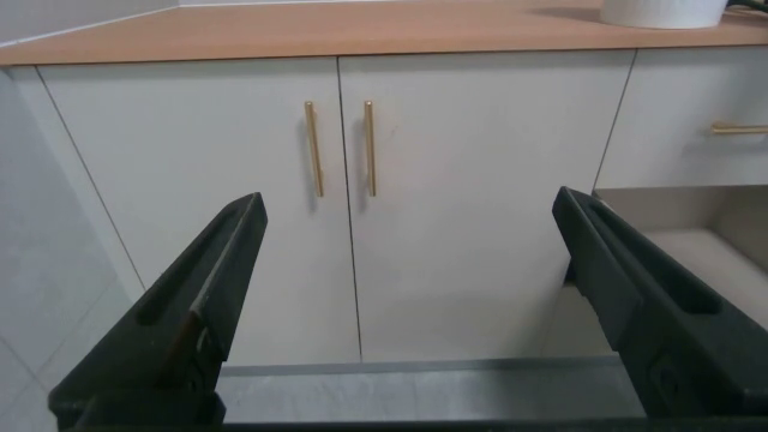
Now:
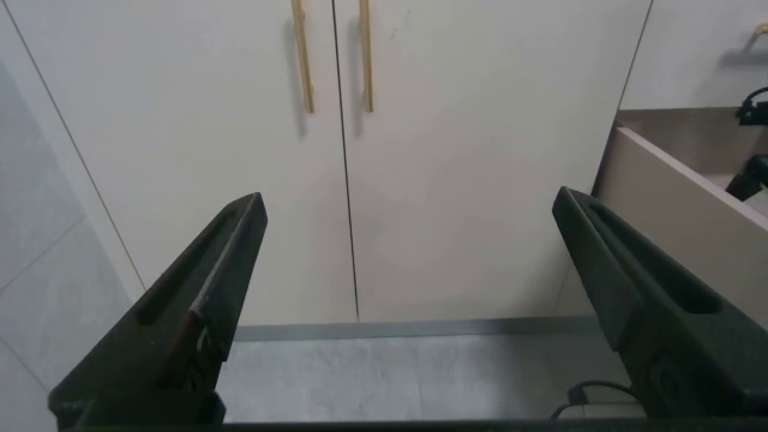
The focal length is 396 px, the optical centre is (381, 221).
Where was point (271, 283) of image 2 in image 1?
[282, 329]
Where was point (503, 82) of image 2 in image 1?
[491, 167]
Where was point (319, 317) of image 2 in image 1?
[326, 357]
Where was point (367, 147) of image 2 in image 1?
[370, 219]
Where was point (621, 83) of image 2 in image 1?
[596, 167]
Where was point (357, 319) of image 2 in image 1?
[358, 359]
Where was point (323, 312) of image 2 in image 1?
[329, 353]
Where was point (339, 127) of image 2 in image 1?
[345, 203]
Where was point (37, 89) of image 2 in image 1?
[79, 173]
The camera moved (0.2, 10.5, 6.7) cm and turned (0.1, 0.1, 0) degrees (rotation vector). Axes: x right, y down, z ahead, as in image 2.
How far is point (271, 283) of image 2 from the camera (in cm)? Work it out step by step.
In image 1: (282, 329)
Lens distortion: small
With the camera's turn undone = (282, 329) rotated by (-0.1, -0.1, 0) degrees = (281, 330)
Shift in y = 330 - 283 = 47 px
Pixels from centre = 330 - 221 = 109 px
Depth = (focal length * move down - pixels from centre * move ahead) / shift = (396 * 10.5 - 109 * 6.7) / 47 = (4158 - 730.3) / 47 = 3427.7 / 47 = 72.9 cm
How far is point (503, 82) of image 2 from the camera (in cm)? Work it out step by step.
In image 1: (491, 167)
Lens distortion: small
With the camera's turn undone = (491, 167) rotated by (-0.1, -0.1, 0) degrees = (490, 168)
Shift in y = 168 - 82 = 86 px
Pixels from centre = 168 - 221 = -53 px
Depth = (focal length * move down - pixels from centre * move ahead) / shift = (396 * 10.5 - (-53) * 6.7) / 86 = (4158 - (-355.1)) / 86 = 4513.1 / 86 = 52.5 cm
